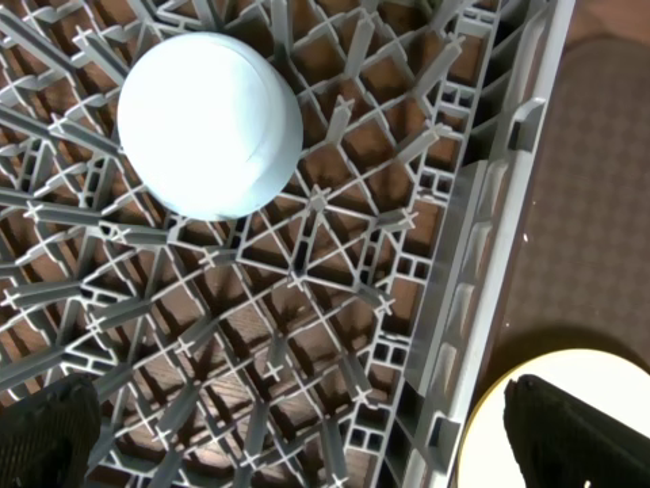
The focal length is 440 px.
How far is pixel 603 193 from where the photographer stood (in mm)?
361

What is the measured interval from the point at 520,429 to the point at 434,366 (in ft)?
0.697

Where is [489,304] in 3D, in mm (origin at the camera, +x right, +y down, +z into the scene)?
(93, 34, 256)

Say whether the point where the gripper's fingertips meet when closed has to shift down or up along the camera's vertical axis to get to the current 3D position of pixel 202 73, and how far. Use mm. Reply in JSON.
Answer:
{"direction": "up", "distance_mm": 131}

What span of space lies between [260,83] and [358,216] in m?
0.127

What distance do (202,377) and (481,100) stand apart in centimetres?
30.3

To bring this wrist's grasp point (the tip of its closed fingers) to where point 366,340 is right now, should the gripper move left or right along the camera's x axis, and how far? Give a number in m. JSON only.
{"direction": "right", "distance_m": 0.038}

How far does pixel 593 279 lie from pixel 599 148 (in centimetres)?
10.5

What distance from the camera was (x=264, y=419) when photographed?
0.317 metres

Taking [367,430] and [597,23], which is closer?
[367,430]

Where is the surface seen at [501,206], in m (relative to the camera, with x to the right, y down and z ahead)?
(0.102, -0.022, 0.262)

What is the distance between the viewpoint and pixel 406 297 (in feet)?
1.126

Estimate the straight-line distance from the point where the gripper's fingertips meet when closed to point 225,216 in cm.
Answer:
20.5

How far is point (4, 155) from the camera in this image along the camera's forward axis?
1.042ft

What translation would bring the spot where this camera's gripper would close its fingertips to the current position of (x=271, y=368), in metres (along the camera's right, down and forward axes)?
(-0.025, 0.039, 0.163)

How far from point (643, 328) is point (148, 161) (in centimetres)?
39.0

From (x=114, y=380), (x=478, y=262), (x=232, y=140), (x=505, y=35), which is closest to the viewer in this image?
(x=232, y=140)

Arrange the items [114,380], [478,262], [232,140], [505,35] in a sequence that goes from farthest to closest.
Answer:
[505,35]
[114,380]
[478,262]
[232,140]

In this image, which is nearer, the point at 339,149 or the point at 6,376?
the point at 6,376

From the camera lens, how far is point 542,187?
0.358 meters

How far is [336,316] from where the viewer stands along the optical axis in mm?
341

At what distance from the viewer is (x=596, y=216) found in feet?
1.183

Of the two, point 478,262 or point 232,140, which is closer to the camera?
point 232,140

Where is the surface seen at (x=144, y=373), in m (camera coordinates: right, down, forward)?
(-0.142, 0.102, 0.336)

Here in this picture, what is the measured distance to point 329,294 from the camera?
0.339 metres

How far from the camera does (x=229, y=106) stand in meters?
0.247

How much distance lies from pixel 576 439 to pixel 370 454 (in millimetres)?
304
